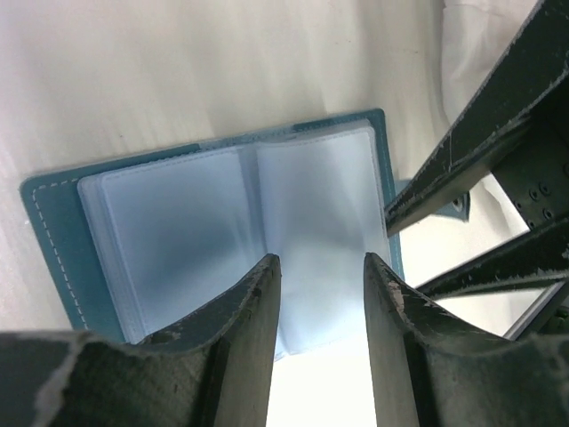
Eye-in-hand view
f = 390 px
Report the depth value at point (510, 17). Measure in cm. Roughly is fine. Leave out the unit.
22
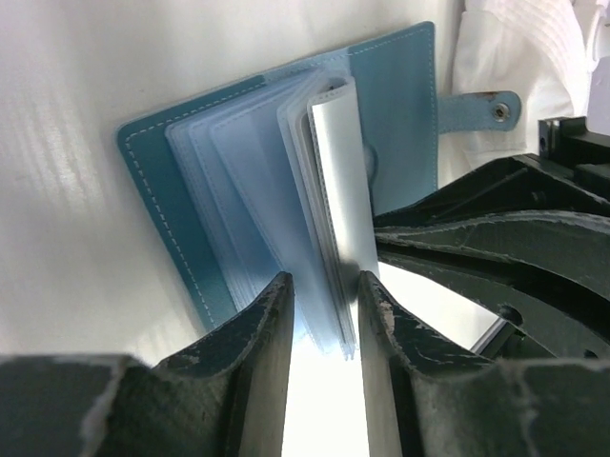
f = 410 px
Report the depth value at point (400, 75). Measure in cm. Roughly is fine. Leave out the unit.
20
